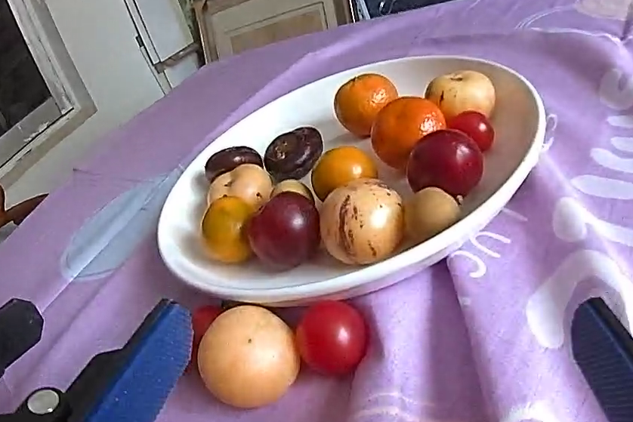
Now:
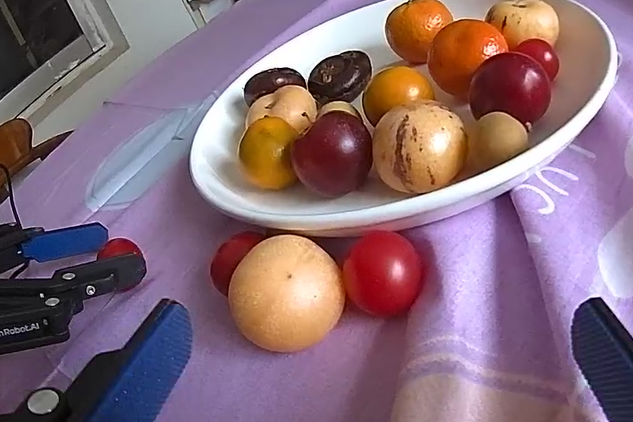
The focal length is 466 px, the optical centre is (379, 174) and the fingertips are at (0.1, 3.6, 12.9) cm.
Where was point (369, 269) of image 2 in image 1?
[318, 334]
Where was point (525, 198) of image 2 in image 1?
[459, 264]
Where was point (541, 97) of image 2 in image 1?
[472, 170]
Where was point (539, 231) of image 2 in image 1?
[470, 293]
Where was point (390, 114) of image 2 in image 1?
[334, 193]
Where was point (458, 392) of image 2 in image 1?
out of view
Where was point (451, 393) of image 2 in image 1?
out of view
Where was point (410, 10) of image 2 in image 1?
[356, 86]
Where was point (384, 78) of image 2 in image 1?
[330, 157]
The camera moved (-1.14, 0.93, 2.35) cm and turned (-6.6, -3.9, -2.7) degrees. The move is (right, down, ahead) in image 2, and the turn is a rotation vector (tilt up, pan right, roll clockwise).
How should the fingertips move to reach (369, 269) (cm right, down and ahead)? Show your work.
Same point in image 1: (318, 334)
Lens distortion: too large to triangulate
Depth by eye: about 16.6 cm
Right of the camera = (x - centre x) * depth / focal length = (369 - 379) * 16.6 / 466 = -0.4 cm
Down from the camera = (y - centre y) * depth / focal length = (269 - 174) * 16.6 / 466 = 3.4 cm
Offset = (right, down, depth) - fingertips = (-0.4, 3.4, 16.6) - (0.1, 3.6, 12.9) = (-0.5, -0.2, 3.7) cm
Between the fingers? no
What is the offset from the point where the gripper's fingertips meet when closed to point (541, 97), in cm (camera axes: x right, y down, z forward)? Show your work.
Same point in image 1: (472, 170)
Lens distortion: too large to triangulate
Depth by eye: about 20.1 cm
Right of the camera: about 7.3 cm
Down from the camera: about -3.5 cm
Offset = (right, down, depth) - fingertips = (7.3, -3.5, 20.1) - (0.1, 3.6, 12.9) = (7.2, -7.1, 7.2) cm
Between the fingers? no
